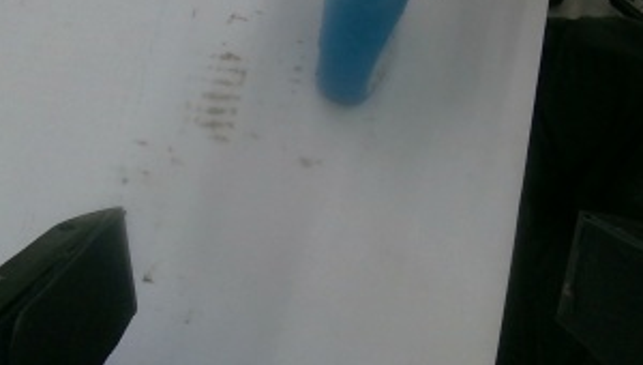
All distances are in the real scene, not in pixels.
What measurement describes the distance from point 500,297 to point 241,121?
0.23 m

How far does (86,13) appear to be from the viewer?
373 millimetres

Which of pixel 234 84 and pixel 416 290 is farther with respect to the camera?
pixel 234 84

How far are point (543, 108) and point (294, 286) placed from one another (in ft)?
1.09

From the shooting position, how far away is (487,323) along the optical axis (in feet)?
1.10

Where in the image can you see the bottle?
(361, 26)

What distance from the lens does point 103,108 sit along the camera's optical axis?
0.36m

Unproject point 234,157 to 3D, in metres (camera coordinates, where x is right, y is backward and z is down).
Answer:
(-0.066, -0.353, -0.018)

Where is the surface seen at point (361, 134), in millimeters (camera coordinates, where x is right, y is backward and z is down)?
(30, -360, -36)

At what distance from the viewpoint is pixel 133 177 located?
1.137ft

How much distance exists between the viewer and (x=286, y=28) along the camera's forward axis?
376 millimetres

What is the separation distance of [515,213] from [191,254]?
0.795 feet

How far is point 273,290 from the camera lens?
0.33m

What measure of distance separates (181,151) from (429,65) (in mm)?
204

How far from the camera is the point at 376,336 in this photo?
0.33m

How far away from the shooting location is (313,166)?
353mm

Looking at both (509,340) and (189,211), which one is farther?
(509,340)
